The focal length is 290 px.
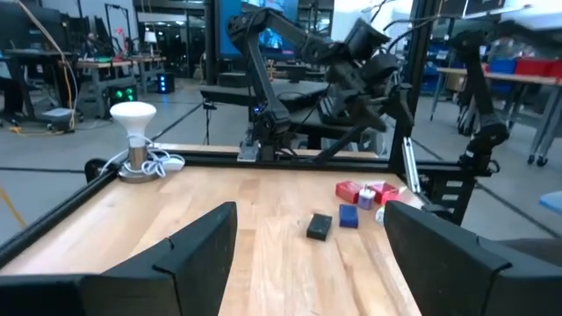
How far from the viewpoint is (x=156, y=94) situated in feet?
17.900

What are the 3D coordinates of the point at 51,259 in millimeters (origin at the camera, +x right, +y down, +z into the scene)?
(-343, 146, 416)

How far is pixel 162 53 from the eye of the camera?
17.029 feet

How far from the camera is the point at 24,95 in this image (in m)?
3.561

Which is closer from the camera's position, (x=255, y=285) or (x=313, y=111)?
(x=255, y=285)

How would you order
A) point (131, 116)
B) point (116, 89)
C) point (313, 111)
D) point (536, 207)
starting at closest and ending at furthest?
point (131, 116), point (313, 111), point (536, 207), point (116, 89)

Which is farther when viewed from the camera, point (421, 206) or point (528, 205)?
point (528, 205)

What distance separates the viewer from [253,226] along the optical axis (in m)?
0.522

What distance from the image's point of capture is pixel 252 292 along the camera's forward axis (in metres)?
0.381

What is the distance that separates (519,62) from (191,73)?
507.4 cm

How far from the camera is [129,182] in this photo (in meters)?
0.654

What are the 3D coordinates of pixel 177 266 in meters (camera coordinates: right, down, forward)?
(-0.023, 0.023, 0.062)

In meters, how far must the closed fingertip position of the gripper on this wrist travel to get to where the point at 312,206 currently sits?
0.501

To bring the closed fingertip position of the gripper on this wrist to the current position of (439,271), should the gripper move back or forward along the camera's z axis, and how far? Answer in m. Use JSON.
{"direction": "back", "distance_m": 0.035}

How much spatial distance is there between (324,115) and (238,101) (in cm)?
37.9

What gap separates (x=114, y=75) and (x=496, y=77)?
5.587 metres

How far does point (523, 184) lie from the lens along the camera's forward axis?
2.748 meters

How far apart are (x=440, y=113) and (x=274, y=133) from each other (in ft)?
17.640

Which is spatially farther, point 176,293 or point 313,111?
point 313,111

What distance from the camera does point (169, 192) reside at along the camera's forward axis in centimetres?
62.3

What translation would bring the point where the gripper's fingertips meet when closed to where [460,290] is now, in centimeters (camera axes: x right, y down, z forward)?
(3.2, 1.2, -4.2)

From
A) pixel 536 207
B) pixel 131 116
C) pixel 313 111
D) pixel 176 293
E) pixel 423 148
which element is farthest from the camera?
pixel 423 148

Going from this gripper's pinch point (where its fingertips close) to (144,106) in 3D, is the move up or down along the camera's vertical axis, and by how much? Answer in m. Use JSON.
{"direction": "up", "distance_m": 0.144}

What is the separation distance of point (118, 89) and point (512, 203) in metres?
5.186

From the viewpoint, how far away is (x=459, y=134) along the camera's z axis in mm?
4080

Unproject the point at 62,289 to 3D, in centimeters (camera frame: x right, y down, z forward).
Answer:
(-2.8, 1.6, 3.6)

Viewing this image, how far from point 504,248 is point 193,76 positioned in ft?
19.461
